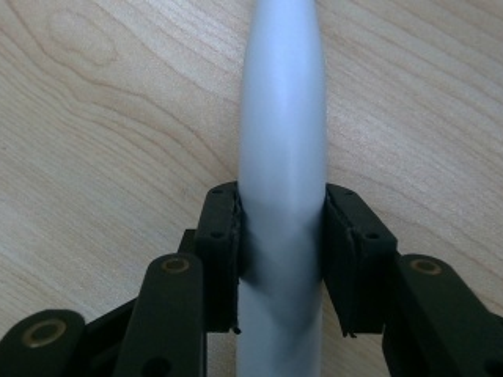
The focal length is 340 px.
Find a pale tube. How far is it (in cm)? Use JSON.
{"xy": [283, 104], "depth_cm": 8.0}
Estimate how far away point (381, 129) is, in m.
0.107
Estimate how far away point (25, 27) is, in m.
0.109
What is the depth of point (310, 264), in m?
0.086
